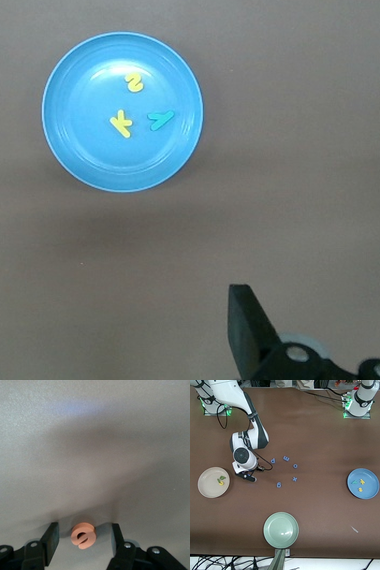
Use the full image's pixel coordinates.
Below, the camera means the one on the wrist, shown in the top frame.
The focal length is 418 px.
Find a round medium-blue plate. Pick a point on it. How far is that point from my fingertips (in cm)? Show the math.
Where the fingertips would meet: pixel (107, 293), depth ≈ 16.4 cm
Round medium-blue plate: pixel (75, 154), depth ≈ 52.7 cm
Ahead = object depth - fingertip depth = 52.7 - 16.4 = 36.3 cm
Right of the fingertips ≈ -6.2 cm
Down from the fingertips ≈ -4.0 cm
Straight-line distance = sqrt(ahead^2 + right^2 + down^2) = sqrt(36.3^2 + (-6.2)^2 + (-4.0)^2) = 37.0 cm
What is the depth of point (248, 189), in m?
0.550
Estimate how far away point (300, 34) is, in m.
0.520
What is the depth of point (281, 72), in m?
0.527
